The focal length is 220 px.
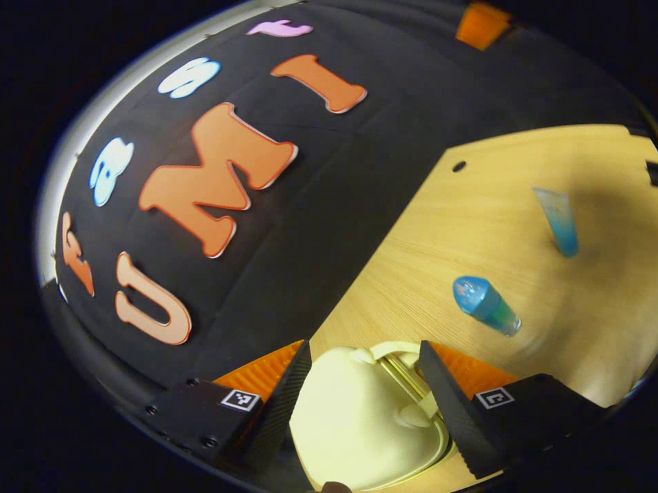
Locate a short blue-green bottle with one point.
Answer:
(485, 305)

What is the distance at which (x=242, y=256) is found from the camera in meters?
0.581

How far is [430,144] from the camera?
640 mm

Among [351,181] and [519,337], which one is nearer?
[519,337]

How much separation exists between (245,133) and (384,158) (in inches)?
16.69

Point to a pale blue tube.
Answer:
(558, 220)

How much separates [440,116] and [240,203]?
78.2 centimetres

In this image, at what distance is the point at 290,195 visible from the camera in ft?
1.906

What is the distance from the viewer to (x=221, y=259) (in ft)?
1.850

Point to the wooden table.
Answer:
(473, 212)

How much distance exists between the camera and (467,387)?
64 mm

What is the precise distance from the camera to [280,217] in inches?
23.27

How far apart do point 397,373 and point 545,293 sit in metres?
0.270

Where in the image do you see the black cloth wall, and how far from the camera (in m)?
[336,178], 0.592 m

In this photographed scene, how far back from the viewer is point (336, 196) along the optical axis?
60.8 cm

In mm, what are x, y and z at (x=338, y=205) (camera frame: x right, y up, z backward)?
(25, 133, -618)

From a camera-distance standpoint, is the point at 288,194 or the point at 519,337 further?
the point at 288,194

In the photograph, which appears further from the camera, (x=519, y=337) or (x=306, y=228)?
(x=306, y=228)

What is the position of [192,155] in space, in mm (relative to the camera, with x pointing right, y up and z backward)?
(-390, 281, -474)

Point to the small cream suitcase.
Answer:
(357,424)

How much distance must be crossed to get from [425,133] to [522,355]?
77.8cm

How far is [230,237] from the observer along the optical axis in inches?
22.03
